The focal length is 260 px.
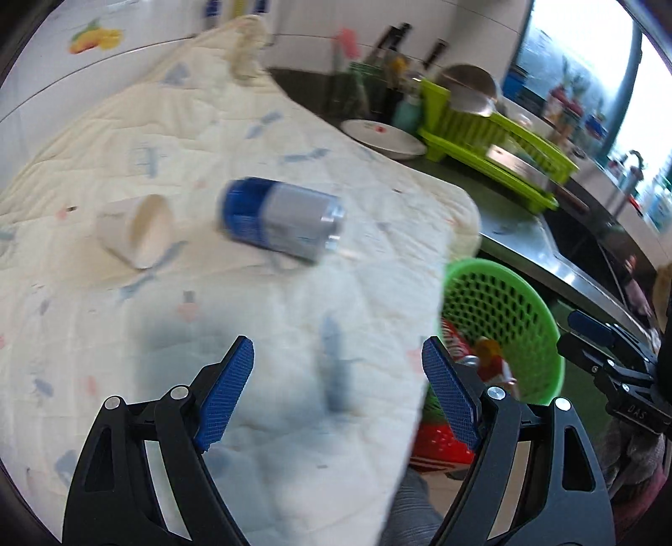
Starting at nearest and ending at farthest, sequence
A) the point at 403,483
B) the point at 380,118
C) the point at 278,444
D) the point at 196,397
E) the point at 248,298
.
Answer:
the point at 196,397
the point at 278,444
the point at 248,298
the point at 403,483
the point at 380,118

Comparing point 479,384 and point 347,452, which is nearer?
point 479,384

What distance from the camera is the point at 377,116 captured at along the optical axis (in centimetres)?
65.9

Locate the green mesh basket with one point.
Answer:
(500,332)

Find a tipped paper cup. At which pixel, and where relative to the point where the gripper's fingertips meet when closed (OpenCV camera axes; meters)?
[137,231], offset (-0.186, -0.072, 0.055)

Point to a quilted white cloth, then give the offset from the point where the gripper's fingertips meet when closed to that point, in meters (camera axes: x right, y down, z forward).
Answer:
(287, 357), offset (-0.039, 0.032, 0.062)

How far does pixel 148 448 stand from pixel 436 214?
1.400 ft

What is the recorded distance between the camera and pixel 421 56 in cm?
56.0

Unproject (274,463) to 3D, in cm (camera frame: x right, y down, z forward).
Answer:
(-4.4, 13.2, 13.9)

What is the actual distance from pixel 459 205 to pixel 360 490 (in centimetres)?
40.0

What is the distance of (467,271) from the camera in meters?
0.38

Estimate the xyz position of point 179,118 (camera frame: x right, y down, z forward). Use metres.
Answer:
(-0.232, -0.224, 0.278)

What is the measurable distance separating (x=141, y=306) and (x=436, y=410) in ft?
1.31

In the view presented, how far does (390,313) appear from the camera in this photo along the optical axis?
0.24m

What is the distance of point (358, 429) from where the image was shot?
166 mm

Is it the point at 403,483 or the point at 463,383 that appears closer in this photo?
the point at 463,383

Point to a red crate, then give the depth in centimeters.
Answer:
(441, 445), 40.0 centimeters

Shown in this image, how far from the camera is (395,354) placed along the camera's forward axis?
21.2cm

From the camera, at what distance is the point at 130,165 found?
0.814 feet

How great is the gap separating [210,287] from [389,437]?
0.20 m

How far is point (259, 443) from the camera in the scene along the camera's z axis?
14.6cm
